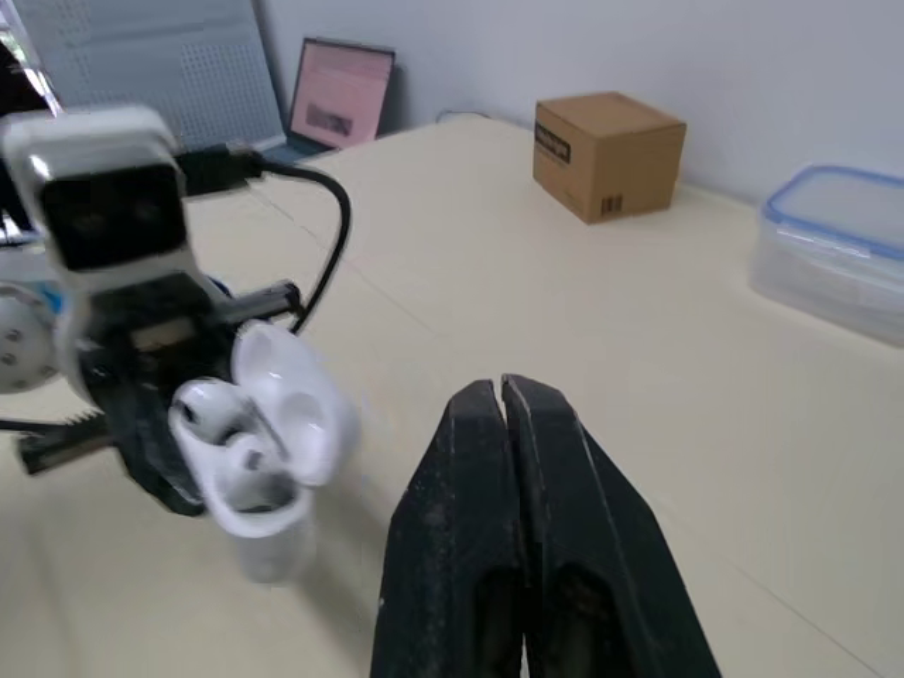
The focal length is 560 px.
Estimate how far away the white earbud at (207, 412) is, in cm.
12.9
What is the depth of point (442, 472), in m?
0.068
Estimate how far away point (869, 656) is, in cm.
24.1
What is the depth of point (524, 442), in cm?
7.3
